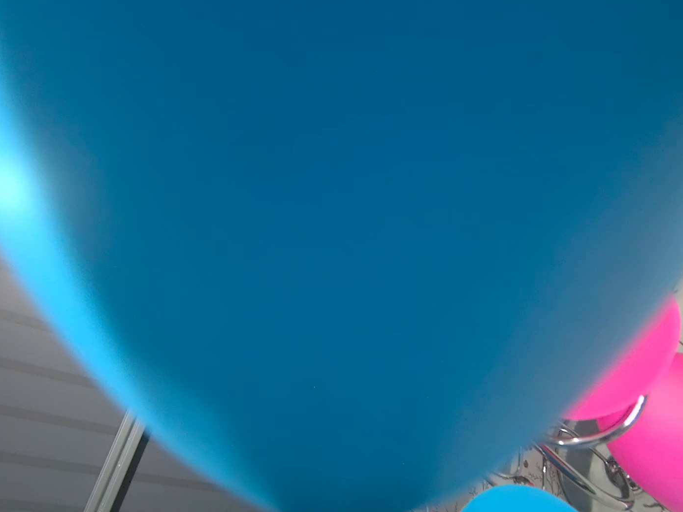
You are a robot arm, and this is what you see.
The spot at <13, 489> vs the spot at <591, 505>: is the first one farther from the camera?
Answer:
yes
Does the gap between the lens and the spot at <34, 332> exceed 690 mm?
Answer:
no
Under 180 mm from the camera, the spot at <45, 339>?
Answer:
no
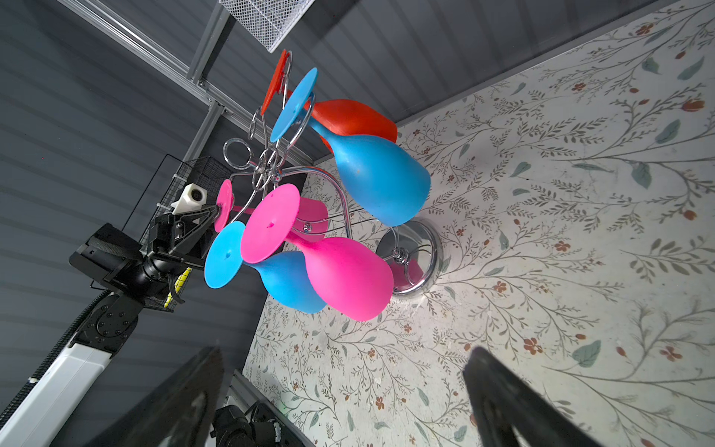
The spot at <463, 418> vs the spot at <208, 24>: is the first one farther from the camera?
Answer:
no
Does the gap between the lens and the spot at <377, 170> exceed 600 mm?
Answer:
no
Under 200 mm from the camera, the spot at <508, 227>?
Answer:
no
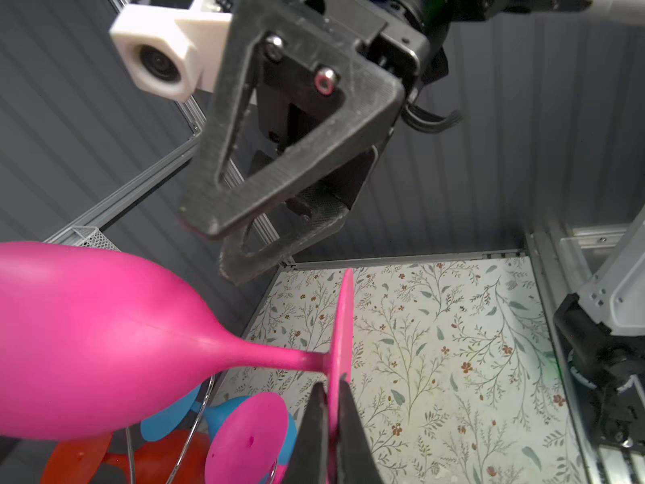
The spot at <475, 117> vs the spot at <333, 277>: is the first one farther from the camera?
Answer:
no
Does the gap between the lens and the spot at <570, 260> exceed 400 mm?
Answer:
yes
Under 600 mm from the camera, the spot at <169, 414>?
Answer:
yes
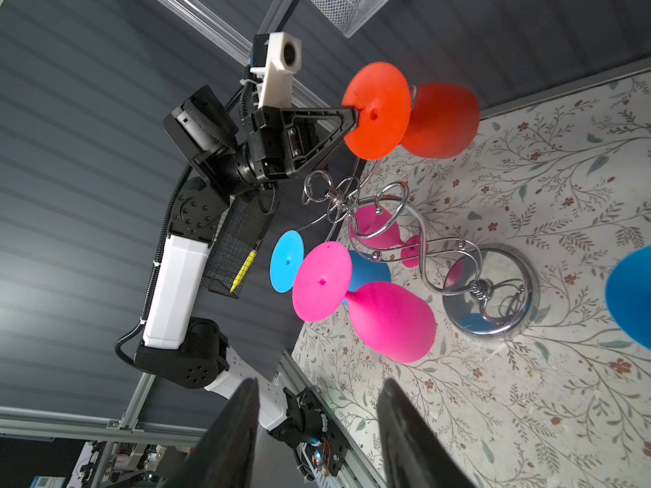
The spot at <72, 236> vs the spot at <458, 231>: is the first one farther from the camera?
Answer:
yes
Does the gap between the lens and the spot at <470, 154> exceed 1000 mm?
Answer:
no
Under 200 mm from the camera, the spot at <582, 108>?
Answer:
no
